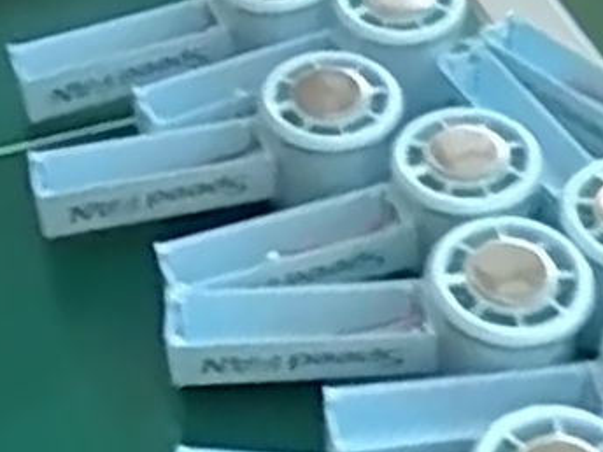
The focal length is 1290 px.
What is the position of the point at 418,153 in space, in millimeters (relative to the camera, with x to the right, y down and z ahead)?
(46, -29, 506)

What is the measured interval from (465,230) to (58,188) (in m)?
0.165

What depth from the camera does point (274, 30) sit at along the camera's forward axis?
22.63 inches

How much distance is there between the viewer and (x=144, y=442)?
1.703 feet

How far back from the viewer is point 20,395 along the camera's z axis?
550 millimetres

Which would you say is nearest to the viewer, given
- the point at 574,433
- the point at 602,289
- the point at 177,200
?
the point at 574,433

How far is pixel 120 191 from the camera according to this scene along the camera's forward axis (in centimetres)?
52.3

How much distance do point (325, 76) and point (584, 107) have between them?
0.384 ft

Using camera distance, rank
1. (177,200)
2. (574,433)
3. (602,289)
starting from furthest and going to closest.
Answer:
(177,200) > (602,289) > (574,433)

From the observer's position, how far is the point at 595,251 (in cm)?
46.9

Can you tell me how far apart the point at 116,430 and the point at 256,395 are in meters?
0.073

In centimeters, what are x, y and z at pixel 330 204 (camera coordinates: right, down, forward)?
(1.1, -0.9, 51.2)

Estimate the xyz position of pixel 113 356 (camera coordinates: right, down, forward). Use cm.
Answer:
(-7.8, 5.4, 53.4)

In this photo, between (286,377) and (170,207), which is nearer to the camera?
(286,377)

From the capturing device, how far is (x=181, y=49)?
1.932 ft

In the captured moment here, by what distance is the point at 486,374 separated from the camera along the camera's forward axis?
0.453 meters

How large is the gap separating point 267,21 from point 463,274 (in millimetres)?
171

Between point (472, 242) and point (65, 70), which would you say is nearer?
point (472, 242)

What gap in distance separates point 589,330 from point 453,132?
0.320 feet

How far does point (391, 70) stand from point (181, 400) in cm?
17.0

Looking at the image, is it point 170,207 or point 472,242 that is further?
point 170,207

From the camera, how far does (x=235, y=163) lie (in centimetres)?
53.6

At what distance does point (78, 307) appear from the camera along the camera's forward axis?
1.781ft
